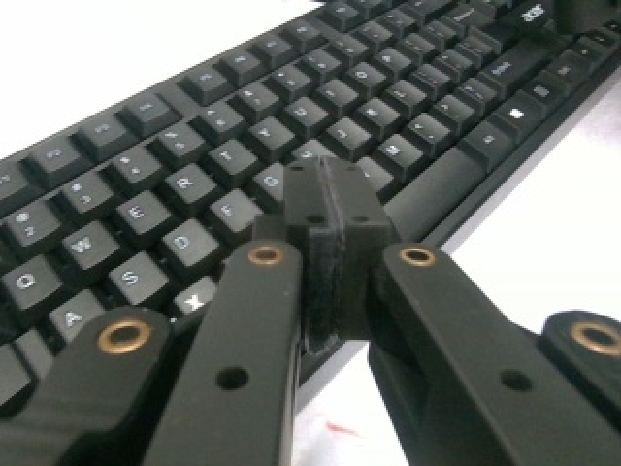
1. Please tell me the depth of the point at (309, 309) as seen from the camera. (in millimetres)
Approximately 81 millimetres
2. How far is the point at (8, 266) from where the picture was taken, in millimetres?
Approximately 121 millimetres
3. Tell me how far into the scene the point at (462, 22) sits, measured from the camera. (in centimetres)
Approximately 21.8 centimetres
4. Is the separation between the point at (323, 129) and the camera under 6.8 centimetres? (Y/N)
N
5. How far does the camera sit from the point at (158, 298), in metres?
Approximately 0.121 metres
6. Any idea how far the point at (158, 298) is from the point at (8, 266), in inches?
Approximately 1.8 inches
